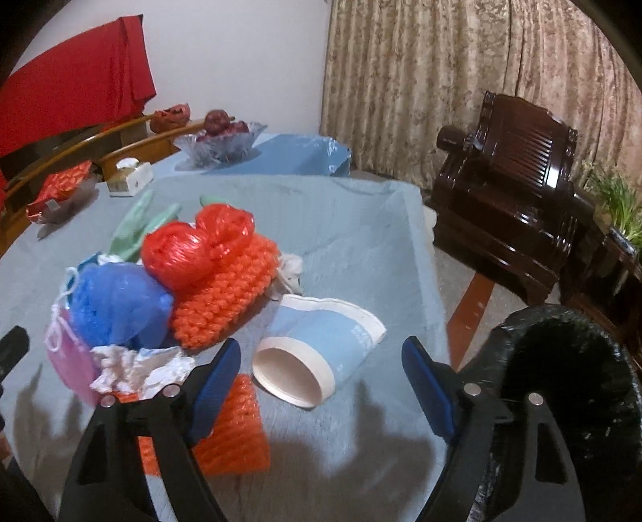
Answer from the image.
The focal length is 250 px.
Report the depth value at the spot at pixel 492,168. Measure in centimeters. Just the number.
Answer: 118.7
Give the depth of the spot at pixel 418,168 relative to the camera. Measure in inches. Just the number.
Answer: 72.6
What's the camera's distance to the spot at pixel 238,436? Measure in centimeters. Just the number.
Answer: 11.1
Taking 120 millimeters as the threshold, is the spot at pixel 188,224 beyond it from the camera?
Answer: yes
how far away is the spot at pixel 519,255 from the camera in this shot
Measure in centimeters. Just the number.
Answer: 85.8
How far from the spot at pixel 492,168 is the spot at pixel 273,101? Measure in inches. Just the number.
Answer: 70.5
